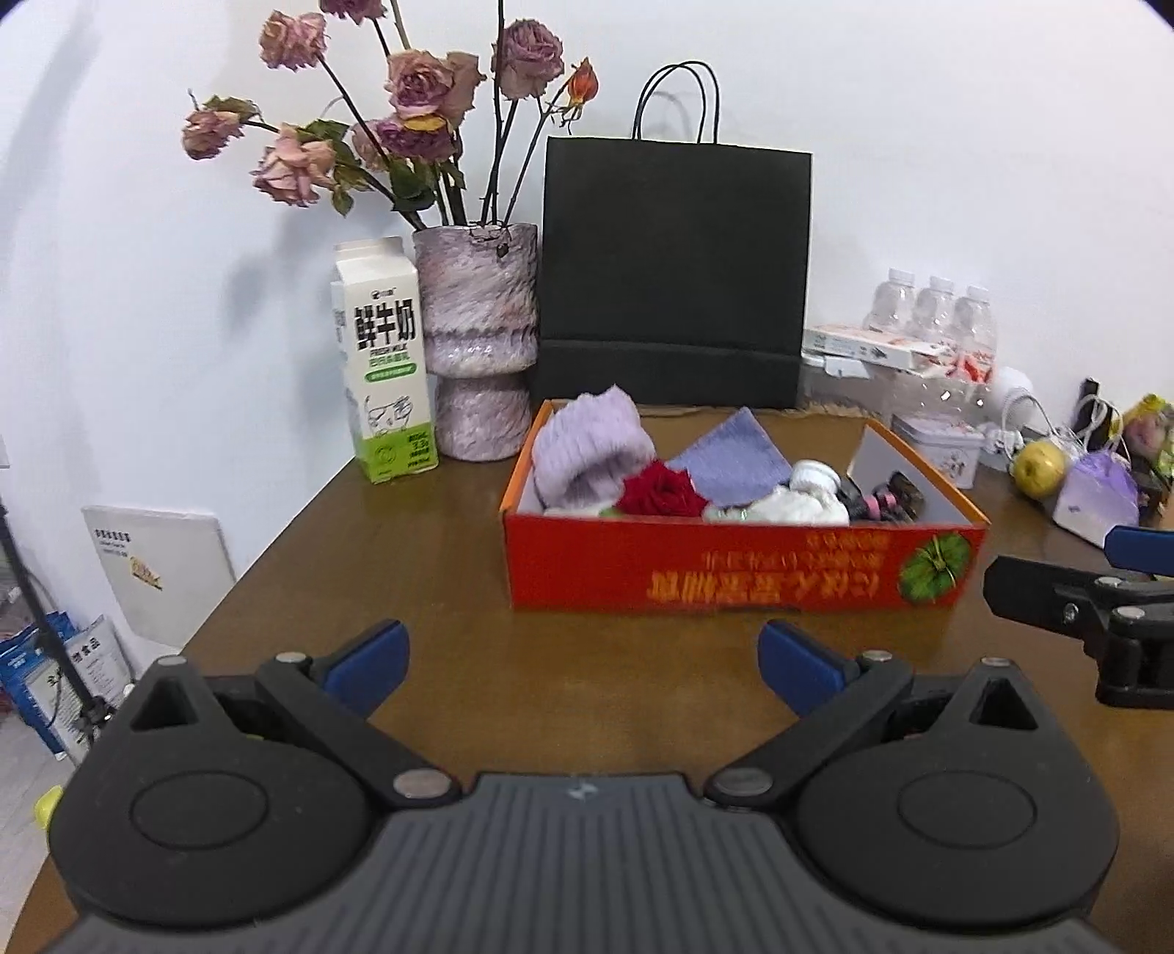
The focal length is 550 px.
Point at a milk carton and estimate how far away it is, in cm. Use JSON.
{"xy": [376, 289], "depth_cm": 44.9}
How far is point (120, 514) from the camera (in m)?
0.765
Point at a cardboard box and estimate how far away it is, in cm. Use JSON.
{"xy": [564, 561], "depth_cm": 32.5}
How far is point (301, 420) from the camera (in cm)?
67.9
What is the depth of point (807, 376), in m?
0.518
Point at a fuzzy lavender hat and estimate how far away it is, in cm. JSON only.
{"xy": [593, 445], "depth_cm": 35.1}
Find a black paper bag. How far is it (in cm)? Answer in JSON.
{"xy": [674, 249], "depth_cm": 46.9}
